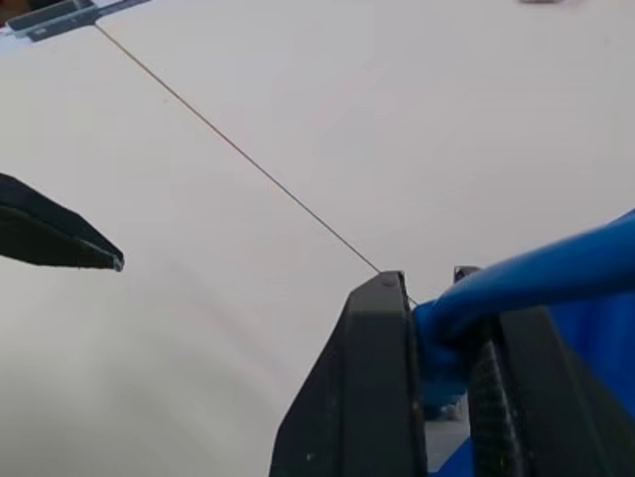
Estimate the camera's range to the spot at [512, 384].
Close to 67 mm.
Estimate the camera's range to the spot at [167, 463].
Close to 274 mm.
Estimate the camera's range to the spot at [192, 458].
Close to 274 mm.
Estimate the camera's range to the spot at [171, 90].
Close to 553 mm.
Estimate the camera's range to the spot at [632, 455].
Close to 60 mm.
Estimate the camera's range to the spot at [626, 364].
Close to 248 mm.
